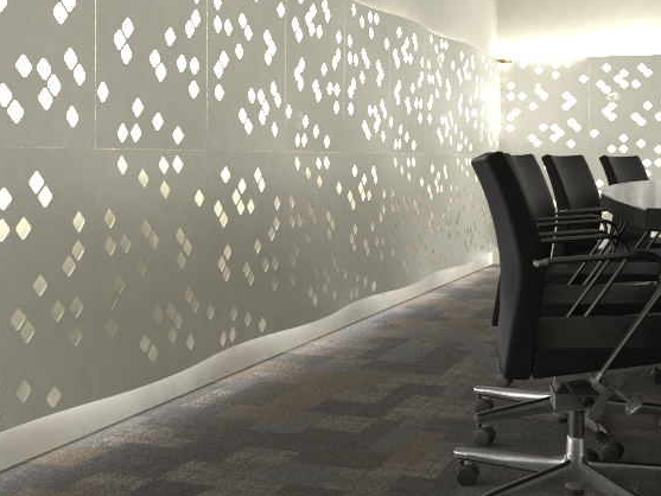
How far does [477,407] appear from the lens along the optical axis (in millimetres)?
3056

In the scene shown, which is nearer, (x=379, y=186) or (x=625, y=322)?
(x=625, y=322)

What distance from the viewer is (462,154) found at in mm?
6262

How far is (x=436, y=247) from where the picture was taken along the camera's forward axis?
576 centimetres

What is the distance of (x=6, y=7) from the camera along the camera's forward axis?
2345 mm

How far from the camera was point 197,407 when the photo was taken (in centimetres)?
314

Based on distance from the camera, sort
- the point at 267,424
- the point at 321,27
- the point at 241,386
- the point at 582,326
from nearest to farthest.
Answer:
the point at 582,326 < the point at 267,424 < the point at 241,386 < the point at 321,27

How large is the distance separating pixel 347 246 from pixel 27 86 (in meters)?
2.20

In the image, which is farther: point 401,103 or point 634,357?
point 401,103

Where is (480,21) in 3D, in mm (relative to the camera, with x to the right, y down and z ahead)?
(971, -1467, 6735)

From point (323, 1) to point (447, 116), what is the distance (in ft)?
6.34

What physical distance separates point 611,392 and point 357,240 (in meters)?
2.48

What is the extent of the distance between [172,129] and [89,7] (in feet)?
1.76

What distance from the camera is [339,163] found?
170 inches

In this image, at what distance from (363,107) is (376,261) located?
0.73 m

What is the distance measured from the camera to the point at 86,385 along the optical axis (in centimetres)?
272

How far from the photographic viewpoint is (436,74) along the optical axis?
18.5 feet

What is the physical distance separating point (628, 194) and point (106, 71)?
4.48ft

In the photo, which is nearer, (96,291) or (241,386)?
(96,291)

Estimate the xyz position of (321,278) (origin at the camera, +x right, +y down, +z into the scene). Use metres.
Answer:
(-0.04, 0.12, 4.14)

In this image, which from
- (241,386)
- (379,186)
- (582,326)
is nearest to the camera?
(582,326)

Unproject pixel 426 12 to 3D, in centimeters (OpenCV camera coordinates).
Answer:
(52, -127, 561)

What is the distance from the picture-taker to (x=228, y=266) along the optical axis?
11.2 ft
